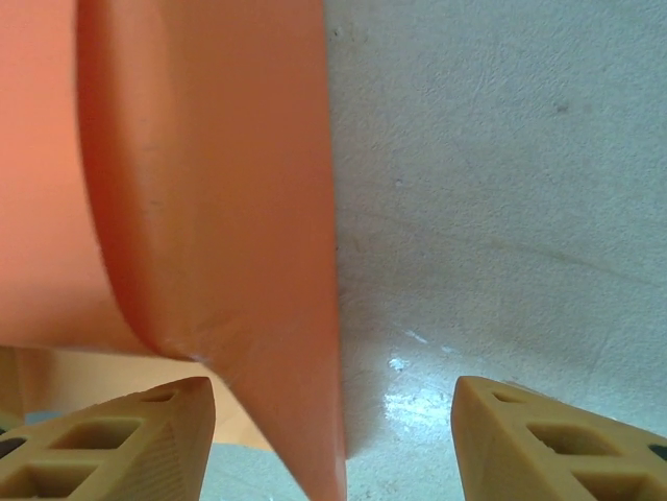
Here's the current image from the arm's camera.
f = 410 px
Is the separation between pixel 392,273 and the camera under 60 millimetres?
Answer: No.
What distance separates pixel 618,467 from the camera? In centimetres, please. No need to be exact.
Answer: 6 centimetres.
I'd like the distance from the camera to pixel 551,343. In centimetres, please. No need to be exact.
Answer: 11 centimetres.
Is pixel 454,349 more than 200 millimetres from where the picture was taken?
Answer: No.
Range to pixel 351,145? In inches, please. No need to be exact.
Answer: 4 inches.
